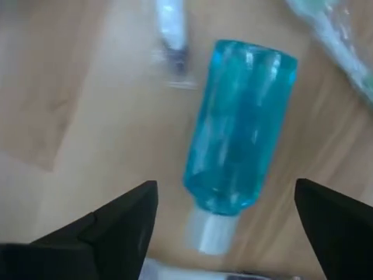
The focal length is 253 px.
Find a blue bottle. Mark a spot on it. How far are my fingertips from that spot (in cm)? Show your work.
Where the fingertips would meet: at (229, 186), depth ≈ 11.0 cm
Blue bottle: at (240, 128), depth ≈ 9.9 cm
Forward = object depth - fingertip depth = 9.9 - 11.0 = -1.1 cm
Right of the fingertips ≈ 0.3 cm
Down from the fingertips ≈ -2.5 cm
Distance = √(forward² + right² + down²) = √((-1.1)² + 0.3² + (-2.5)²) = 2.7 cm
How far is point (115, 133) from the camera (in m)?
0.119
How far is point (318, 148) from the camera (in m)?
0.121
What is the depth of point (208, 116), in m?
0.101
